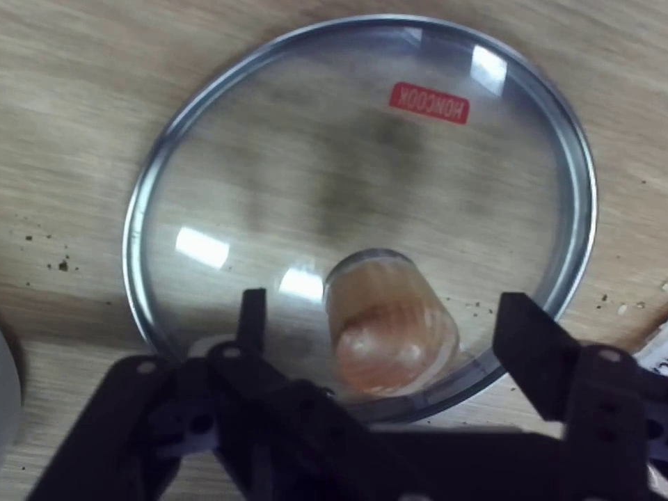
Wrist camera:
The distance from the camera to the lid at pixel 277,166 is 17.5 centimeters.
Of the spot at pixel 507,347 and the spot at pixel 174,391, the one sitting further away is the spot at pixel 507,347.
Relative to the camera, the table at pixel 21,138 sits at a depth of 15.5 centimeters.
